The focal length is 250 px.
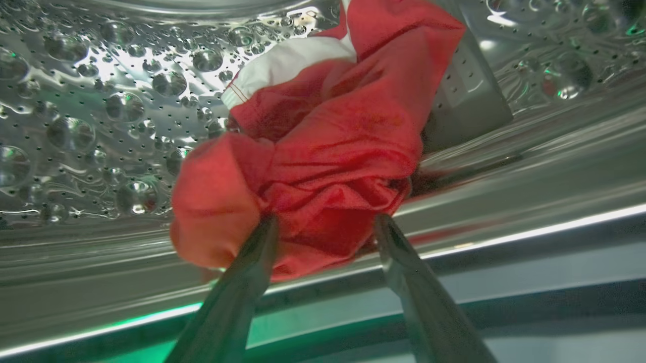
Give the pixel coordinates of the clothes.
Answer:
(328,141)

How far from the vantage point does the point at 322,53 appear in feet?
0.593

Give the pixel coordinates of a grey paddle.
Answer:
(469, 96)

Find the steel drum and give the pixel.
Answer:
[91,111]

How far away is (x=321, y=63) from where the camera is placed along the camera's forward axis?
18.0cm
